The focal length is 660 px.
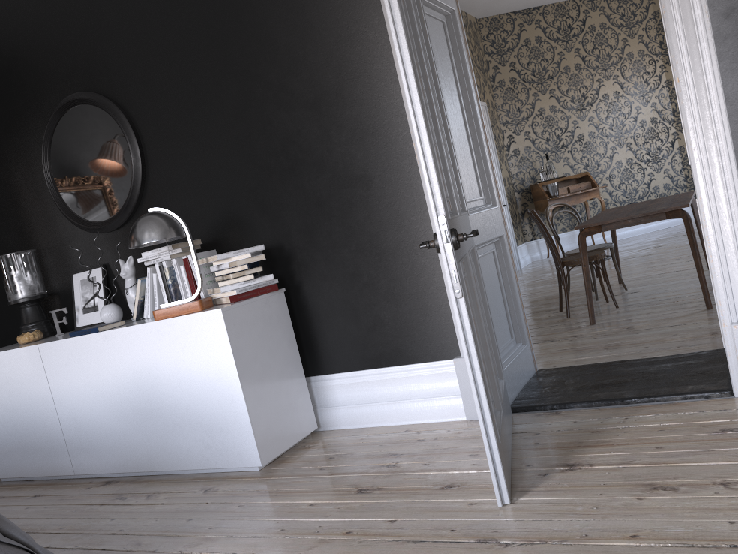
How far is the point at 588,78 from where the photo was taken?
10725 millimetres

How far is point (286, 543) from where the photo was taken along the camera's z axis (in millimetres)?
2533

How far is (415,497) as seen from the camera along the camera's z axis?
2.67 meters

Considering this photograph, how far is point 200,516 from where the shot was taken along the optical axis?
3.03 meters

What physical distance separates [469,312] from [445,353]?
1145 mm

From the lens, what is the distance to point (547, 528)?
2.17 m

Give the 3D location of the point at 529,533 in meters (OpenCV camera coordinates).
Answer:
(0.53, 0.85, 2.17)

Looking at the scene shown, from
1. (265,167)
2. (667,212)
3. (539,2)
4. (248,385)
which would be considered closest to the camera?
(248,385)

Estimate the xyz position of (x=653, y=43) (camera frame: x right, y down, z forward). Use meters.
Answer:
(4.61, -3.77, 10.84)

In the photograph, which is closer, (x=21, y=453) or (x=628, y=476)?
(x=628, y=476)

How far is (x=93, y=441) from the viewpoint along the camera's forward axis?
13.0 ft

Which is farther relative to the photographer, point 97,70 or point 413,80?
point 97,70

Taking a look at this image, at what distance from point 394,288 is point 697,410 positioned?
1572 millimetres

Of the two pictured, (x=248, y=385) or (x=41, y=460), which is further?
(x=41, y=460)

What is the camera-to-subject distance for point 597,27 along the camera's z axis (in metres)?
10.7

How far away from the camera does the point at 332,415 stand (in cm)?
389

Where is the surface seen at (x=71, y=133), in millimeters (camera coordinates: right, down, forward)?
(-1983, -952, 4473)

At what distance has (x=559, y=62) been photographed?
1066 centimetres

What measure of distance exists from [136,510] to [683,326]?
352 cm

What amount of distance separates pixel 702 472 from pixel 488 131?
8034 mm

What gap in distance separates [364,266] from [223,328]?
84 cm

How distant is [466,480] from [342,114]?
1.99 meters

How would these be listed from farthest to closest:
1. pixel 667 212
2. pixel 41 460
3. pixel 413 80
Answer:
1. pixel 667 212
2. pixel 41 460
3. pixel 413 80
